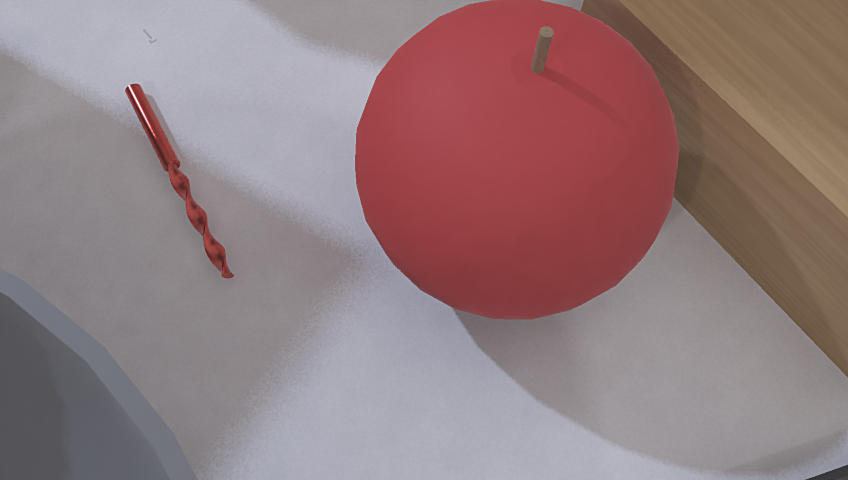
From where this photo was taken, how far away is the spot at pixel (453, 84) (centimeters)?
The spot at pixel (453, 84) is at a depth of 15.0 centimetres.
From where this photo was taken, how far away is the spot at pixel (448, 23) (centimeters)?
The spot at pixel (448, 23) is at a depth of 16.2 centimetres.
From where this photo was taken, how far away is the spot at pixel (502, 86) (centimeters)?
The spot at pixel (502, 86) is at a depth of 14.8 centimetres.
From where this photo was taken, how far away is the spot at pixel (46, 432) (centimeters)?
The spot at pixel (46, 432) is at a depth of 14.6 centimetres.
